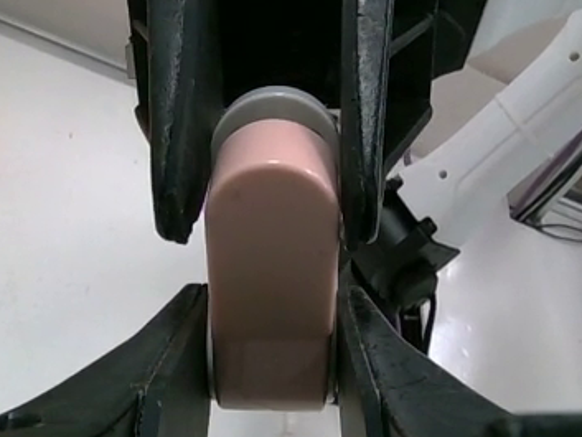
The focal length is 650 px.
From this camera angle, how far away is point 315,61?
0.174m

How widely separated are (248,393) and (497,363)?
1.858 ft

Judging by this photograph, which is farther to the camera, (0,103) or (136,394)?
(0,103)

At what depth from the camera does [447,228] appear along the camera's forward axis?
48.3 centimetres

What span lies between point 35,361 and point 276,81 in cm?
35.7

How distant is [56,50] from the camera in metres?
0.720

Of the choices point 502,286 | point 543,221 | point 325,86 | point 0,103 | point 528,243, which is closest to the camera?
point 325,86

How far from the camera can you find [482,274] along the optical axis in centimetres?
73.0

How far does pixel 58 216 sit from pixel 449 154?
0.327 metres

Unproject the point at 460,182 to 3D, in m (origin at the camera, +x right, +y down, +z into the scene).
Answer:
(0.125, -0.027, 0.472)

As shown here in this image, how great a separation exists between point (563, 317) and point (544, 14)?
19.59 inches

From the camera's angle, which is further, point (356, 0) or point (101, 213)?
point (101, 213)

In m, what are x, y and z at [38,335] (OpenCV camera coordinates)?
(-0.183, 0.085, 0.470)

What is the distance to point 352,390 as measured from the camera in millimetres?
97

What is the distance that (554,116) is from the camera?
1.448ft

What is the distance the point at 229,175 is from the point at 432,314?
564mm

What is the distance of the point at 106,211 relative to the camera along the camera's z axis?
576mm

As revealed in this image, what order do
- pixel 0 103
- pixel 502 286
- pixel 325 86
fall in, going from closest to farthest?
1. pixel 325 86
2. pixel 0 103
3. pixel 502 286

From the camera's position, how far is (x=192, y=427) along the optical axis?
10.6 cm

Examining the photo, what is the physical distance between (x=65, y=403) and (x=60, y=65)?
675mm

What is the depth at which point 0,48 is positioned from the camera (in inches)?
26.45

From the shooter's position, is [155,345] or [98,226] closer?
[155,345]

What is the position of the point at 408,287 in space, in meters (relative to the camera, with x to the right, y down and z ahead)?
(0.090, 0.053, 0.496)
